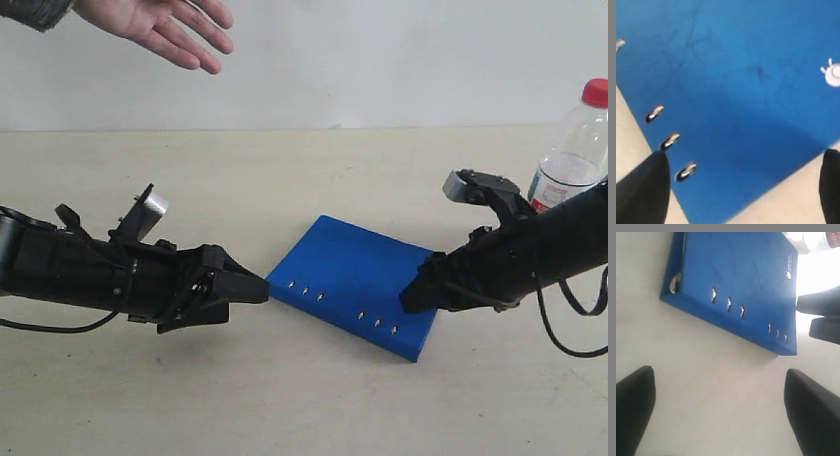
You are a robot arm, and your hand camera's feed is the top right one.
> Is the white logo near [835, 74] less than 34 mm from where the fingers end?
No.
